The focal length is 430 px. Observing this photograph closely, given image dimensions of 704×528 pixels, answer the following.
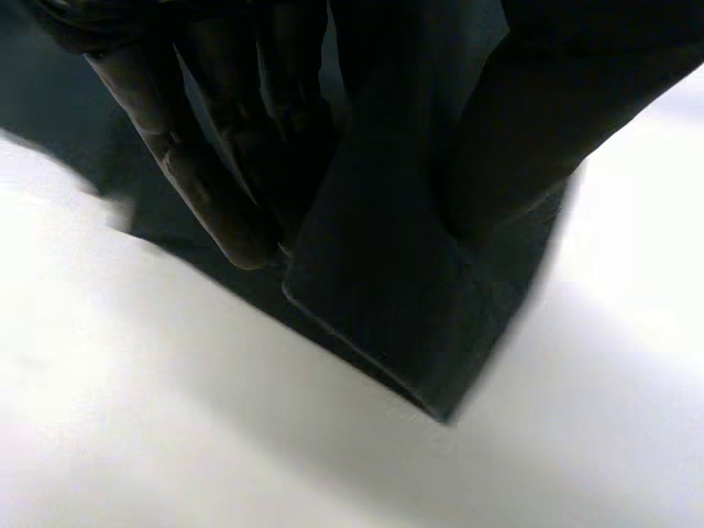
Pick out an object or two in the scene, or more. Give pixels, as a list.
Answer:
- cloth (386,319)

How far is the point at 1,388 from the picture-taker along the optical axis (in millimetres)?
212
